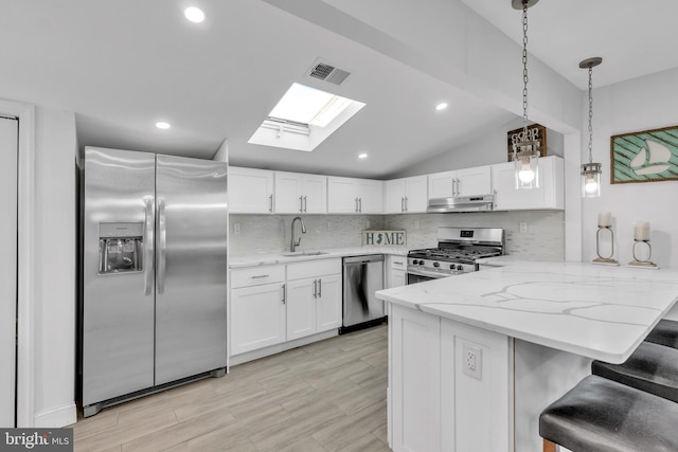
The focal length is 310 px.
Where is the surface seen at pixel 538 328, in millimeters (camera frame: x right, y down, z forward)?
(716, 369, 1122)

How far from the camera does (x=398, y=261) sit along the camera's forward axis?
156 inches

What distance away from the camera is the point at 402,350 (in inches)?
65.1

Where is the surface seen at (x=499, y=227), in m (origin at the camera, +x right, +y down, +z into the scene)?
(1.91, 0.01, 3.72)

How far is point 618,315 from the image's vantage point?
125 centimetres

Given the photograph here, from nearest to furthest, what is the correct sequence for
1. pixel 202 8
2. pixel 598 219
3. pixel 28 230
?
pixel 202 8 → pixel 28 230 → pixel 598 219

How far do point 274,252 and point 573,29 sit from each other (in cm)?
336

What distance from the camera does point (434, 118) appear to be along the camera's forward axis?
10.6 ft

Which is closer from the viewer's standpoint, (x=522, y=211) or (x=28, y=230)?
(x=28, y=230)

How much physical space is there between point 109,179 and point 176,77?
3.08ft

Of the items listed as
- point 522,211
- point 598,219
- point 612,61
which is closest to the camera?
point 612,61

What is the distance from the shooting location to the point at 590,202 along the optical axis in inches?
118

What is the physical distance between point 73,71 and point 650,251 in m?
4.43

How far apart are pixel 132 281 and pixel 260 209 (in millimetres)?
1398

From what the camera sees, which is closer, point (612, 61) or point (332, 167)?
point (612, 61)

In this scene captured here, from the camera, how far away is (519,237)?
3.55 meters

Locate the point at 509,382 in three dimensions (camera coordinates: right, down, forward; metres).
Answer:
(0.66, 0.61, 1.22)

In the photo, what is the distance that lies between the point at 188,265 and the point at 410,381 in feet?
6.47

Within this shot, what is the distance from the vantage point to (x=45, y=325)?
6.81 ft

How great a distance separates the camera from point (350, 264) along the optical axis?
12.4ft

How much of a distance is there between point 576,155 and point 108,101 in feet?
12.9

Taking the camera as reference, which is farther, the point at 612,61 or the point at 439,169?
the point at 439,169

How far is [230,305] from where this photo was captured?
2.91 m
